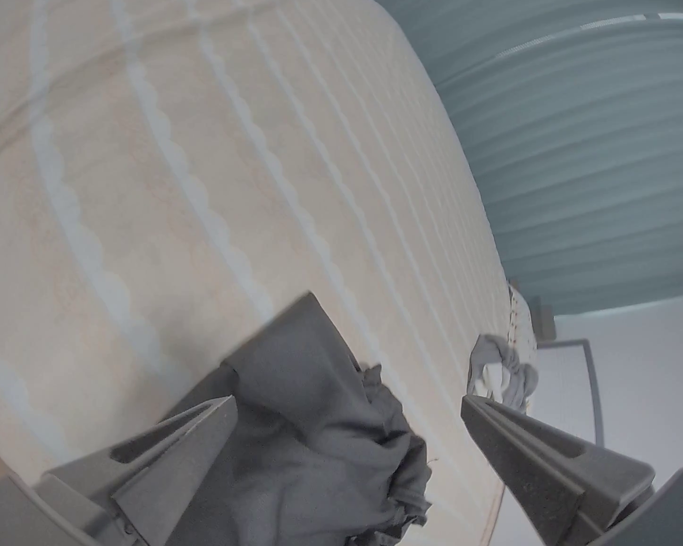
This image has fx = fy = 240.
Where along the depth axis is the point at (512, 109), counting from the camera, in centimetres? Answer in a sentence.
From where the picture was taken, the point at (512, 109) is about 102.9 cm away.

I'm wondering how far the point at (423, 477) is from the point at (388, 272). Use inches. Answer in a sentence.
Measured in 3D, the distance from the point at (388, 272) to the point at (423, 477) is 9.5 in.

